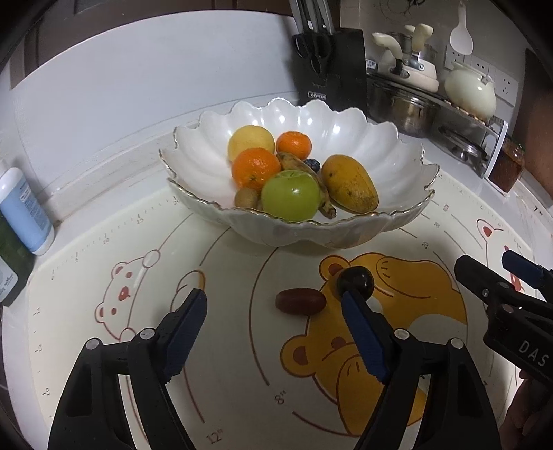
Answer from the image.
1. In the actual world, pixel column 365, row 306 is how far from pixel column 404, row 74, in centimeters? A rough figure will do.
55 cm
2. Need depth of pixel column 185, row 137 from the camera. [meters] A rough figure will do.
0.21 m
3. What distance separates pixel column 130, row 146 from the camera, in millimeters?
253 mm
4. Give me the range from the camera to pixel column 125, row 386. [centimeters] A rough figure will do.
9 cm
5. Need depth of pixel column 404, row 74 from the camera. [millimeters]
324 mm
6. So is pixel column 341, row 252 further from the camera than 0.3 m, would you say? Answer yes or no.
no
